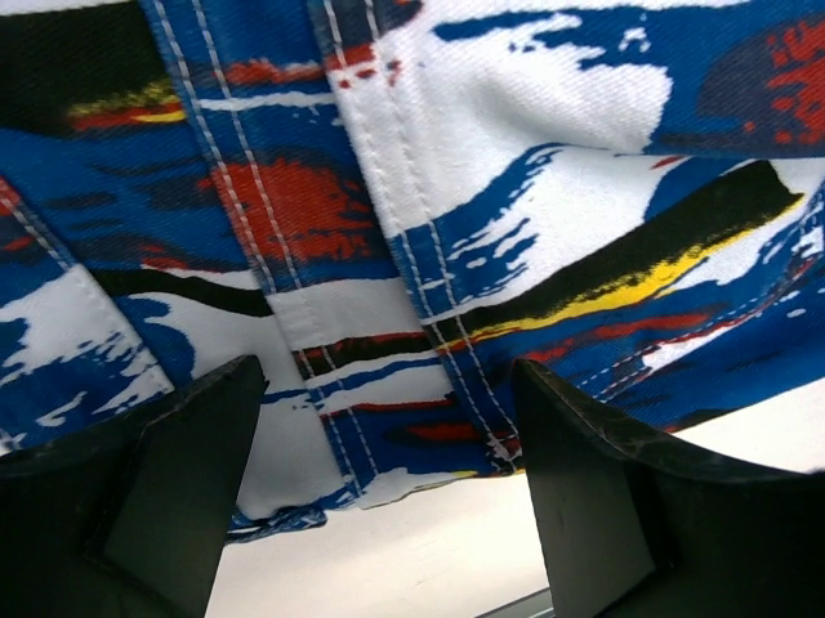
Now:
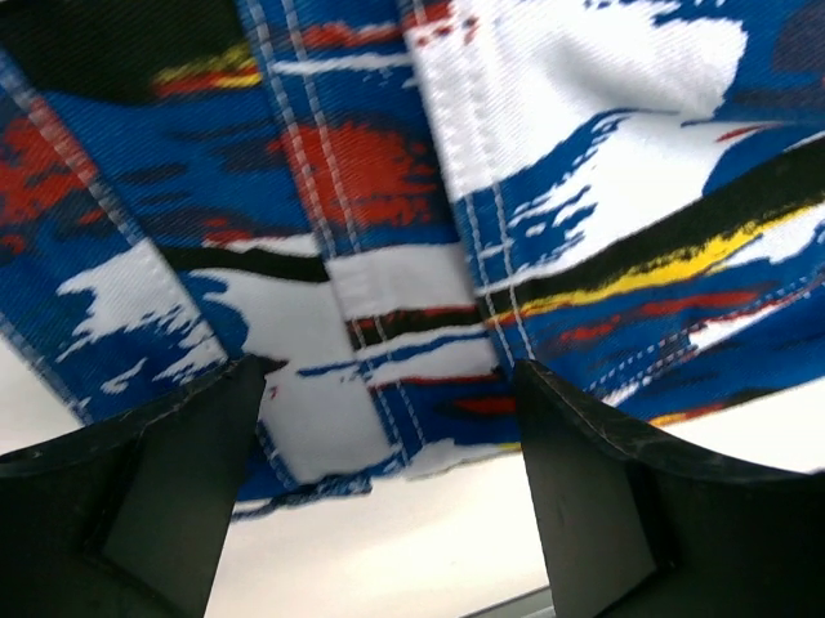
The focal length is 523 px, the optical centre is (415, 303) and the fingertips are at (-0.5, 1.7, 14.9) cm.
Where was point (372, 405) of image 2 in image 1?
[325, 434]
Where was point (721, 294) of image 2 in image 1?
[672, 316]
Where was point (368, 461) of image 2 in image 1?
[320, 493]
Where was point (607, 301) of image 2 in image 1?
[558, 326]
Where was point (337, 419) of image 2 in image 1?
[289, 449]
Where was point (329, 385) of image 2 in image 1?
[281, 413]
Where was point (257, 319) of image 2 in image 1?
[203, 343]
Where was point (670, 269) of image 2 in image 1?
[619, 294]
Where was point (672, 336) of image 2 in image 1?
[626, 358]
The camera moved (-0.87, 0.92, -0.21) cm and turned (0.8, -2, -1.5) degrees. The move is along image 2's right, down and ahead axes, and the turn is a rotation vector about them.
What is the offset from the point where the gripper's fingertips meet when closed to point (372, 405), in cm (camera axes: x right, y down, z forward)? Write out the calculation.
Match in image 1: (325, 434)
Lens distortion: small
Corrected for the turn = (325, 434) rotated by (-0.8, 2, 1.5) degrees = (340, 439)
Disparity in y = 439 - 405 = 34 px
Pixels from centre = 439 - 303 = 136 px
Depth = (focal length × move down - pixels from centre × move ahead) / disparity = (523 × 0.92 - 136 × (-0.21)) / 34 = (481.16 - (-28.56)) / 34 = 509.72 / 34 = 15.0 cm
Right of the camera = (x - centre x) × depth / focal length = (372 - 415) × 15.0 / 523 = -1.2 cm
Down from the camera = (y - centre y) × depth / focal length = (405 - 303) × 15.0 / 523 = 2.9 cm
Offset = (right, down, depth) - fingertips = (-1.2, 2.9, 15.0) - (-0.5, 1.7, 14.9) = (-0.7, 1.2, 0.1) cm
Between the fingers? yes
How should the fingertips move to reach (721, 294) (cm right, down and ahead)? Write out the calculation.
Match in image 1: (672, 316)
Lens distortion: small
Corrected for the turn = (672, 316) rotated by (-0.8, 2, 1.5) degrees = (695, 331)
Disparity in y = 331 - 294 = 37 px
Pixels from centre = 331 - 303 = 28 px
Depth = (focal length × move down - pixels from centre × move ahead) / disparity = (523 × 0.92 - 28 × (-0.21)) / 37 = (481.16 - (-5.88)) / 37 = 487.04 / 37 = 13.2 cm
Right of the camera = (x - centre x) × depth / focal length = (721 - 415) × 13.2 / 523 = 7.7 cm
Down from the camera = (y - centre y) × depth / focal length = (294 - 303) × 13.2 / 523 = -0.2 cm
Offset = (right, down, depth) - fingertips = (7.7, -0.2, 13.2) - (-0.5, 1.7, 14.9) = (8.2, -1.9, -1.7) cm
Between the fingers? no
